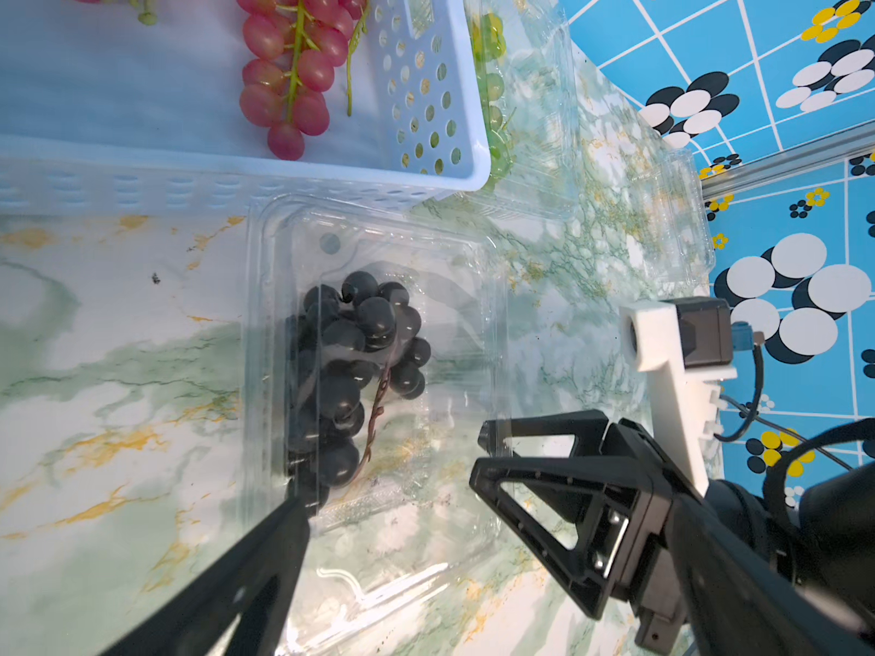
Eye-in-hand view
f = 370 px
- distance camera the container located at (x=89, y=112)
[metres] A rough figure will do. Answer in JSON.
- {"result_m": 0.16}
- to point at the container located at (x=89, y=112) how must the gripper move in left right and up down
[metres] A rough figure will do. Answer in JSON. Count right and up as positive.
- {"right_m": -0.17, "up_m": 0.09}
